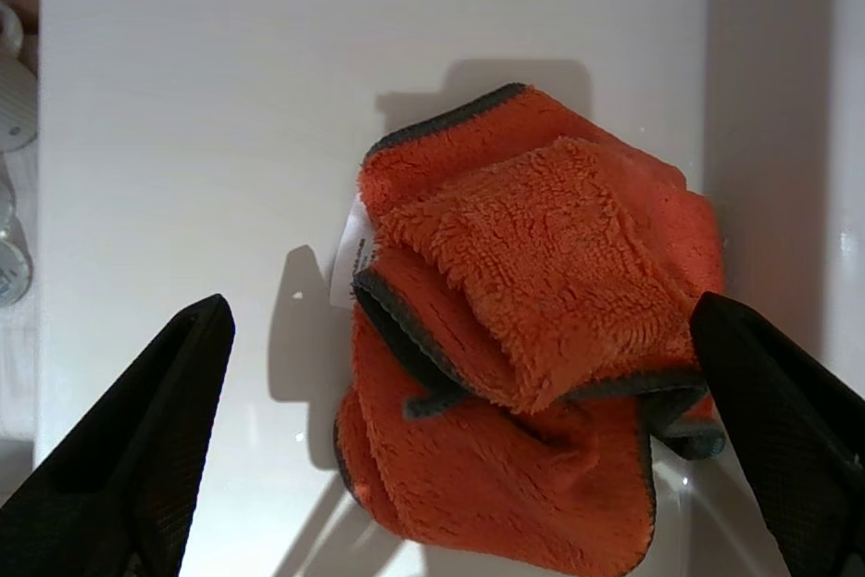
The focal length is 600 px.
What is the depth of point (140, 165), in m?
0.195
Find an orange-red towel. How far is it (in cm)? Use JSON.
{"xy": [537, 279], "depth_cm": 12.6}
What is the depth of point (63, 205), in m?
0.193
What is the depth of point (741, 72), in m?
0.175
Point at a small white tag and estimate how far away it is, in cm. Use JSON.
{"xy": [356, 248], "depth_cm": 19.7}
